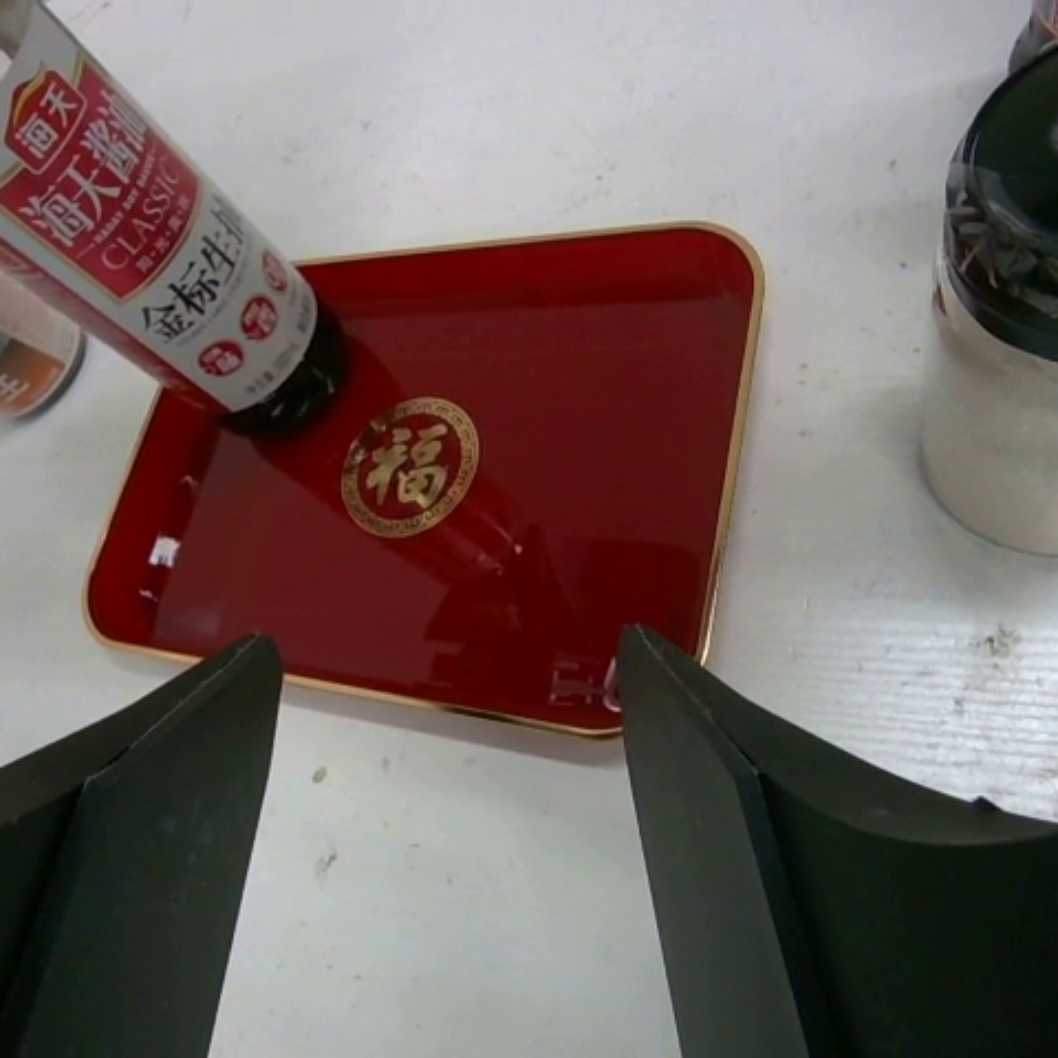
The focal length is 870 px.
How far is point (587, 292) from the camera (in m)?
0.303
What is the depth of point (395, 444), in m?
0.315
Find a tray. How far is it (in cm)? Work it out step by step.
Location: (508, 494)
Opposite edges: (384, 697), (459, 247)
Size in the image = sqrt((459 - 384)**2 + (697 - 247)**2) = 456 px
Physical size ~ 16.4 cm
Distance = focal length * physical size / size in the image = 870 * 16.4 / 456 = 31.3 cm
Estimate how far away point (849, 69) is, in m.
0.297
